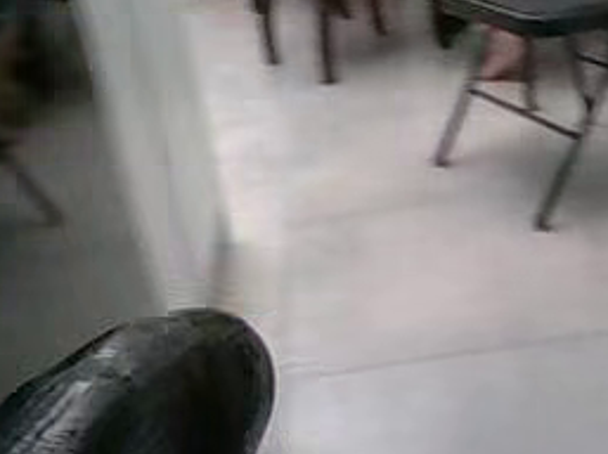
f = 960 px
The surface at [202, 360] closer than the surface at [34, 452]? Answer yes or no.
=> no
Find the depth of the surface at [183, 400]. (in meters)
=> ~0.087 metres
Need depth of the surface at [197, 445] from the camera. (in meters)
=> ~0.090 metres
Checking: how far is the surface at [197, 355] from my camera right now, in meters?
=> ~0.092 metres
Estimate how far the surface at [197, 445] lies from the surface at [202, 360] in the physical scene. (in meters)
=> ~0.008 metres
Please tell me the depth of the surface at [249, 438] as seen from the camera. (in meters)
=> ~0.105 metres
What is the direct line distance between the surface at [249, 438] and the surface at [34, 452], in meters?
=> ~0.037 metres
